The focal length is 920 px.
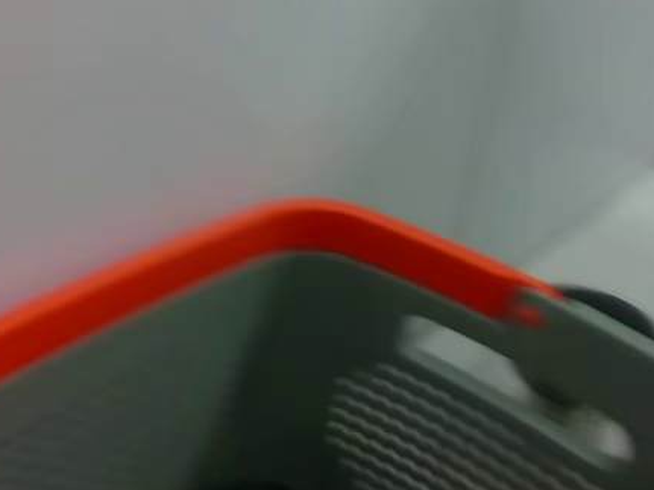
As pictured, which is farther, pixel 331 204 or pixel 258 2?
pixel 331 204

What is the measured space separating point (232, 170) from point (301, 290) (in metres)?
0.07

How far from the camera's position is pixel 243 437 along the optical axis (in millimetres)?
480

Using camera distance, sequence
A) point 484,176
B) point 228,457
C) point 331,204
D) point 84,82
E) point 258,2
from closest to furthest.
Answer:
1. point 84,82
2. point 258,2
3. point 331,204
4. point 228,457
5. point 484,176

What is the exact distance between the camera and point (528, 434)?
0.41 m

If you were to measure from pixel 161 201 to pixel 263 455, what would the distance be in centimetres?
16.7

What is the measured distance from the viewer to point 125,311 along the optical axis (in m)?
0.38

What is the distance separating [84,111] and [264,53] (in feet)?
0.30

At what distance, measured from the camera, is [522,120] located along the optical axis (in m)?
0.62

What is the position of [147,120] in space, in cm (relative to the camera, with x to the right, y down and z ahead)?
(-7.1, -4.9, 36.5)

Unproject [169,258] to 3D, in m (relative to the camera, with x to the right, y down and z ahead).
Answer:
(-0.066, 0.006, 0.385)

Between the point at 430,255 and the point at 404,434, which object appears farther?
the point at 404,434

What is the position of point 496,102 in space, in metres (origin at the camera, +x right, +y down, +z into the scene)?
(0.106, -0.089, 0.575)

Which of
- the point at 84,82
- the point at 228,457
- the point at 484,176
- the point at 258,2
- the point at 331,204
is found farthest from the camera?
the point at 484,176

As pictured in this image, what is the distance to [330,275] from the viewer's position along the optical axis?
435mm

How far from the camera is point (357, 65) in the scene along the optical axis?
450mm

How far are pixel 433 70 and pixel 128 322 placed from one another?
0.22 meters

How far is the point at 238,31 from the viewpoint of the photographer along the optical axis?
0.38 metres

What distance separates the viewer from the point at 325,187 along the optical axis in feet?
1.56

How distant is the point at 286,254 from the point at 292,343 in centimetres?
5.2

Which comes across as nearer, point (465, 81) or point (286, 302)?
point (286, 302)

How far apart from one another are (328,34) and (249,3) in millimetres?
56

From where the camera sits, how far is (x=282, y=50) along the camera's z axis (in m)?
0.40
